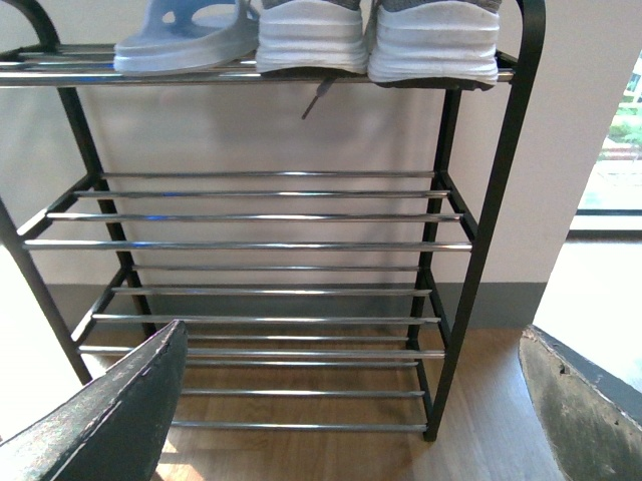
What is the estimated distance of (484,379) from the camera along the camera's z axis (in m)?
0.74

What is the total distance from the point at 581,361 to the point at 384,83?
28.5cm

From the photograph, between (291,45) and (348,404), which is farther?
(348,404)

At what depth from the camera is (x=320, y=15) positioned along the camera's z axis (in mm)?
300

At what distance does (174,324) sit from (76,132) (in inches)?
22.83

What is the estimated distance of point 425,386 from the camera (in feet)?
2.23

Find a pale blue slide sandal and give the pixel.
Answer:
[181, 34]

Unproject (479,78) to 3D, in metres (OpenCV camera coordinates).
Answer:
(0.125, -0.132, 0.312)

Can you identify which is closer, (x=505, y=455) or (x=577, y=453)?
(x=577, y=453)

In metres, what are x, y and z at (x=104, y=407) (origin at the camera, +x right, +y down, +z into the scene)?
(-0.037, 0.028, 0.068)

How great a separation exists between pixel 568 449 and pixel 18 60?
532 mm

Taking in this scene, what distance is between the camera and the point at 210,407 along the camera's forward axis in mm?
715

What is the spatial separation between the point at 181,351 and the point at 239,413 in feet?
2.23

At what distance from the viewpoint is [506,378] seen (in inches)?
29.38

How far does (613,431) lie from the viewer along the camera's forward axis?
0.234 feet

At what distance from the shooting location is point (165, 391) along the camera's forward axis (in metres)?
0.09

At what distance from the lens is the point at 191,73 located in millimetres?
352

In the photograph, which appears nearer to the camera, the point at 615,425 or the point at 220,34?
the point at 615,425
